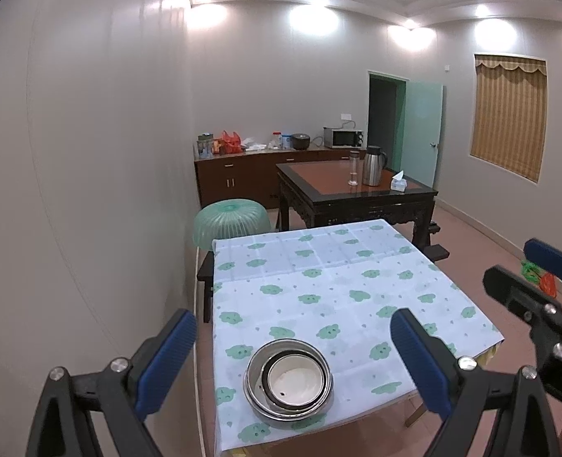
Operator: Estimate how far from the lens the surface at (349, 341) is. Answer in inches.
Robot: 23 inches
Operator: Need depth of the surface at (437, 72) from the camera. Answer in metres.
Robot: 2.79 metres
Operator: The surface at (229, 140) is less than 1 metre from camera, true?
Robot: nope
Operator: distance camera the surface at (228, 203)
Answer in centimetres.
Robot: 182 centimetres
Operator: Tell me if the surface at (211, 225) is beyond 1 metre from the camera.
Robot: yep
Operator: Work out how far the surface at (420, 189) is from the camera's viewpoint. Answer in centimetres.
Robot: 156 centimetres
